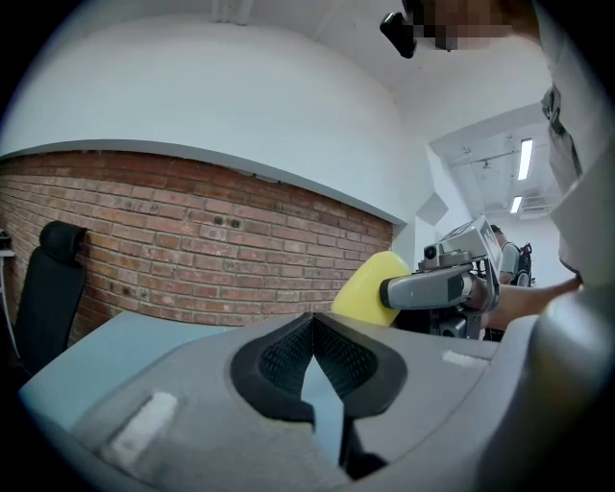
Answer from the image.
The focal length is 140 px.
[request] What is the depth value of the surface at column 397, row 229?
[reply] roughly 101.3 cm
[request] From where this photo was taken, how far away is the surface at column 275, row 263?
[reply] roughly 63.5 cm
[request] quick check: the surface at column 292, row 160 or the surface at column 338, row 320 closer to cam?
[reply] the surface at column 338, row 320
[request] Do you think the surface at column 389, row 152 or the surface at column 325, row 151 is closer to the camera?
[reply] the surface at column 325, row 151
[request] Could you check if the surface at column 239, row 240 is closer to the camera than 27 cm?
[reply] no
[request] Please estimate how far the surface at column 338, row 320 lies from the surface at column 292, row 160.
[reply] roughly 60.0 cm
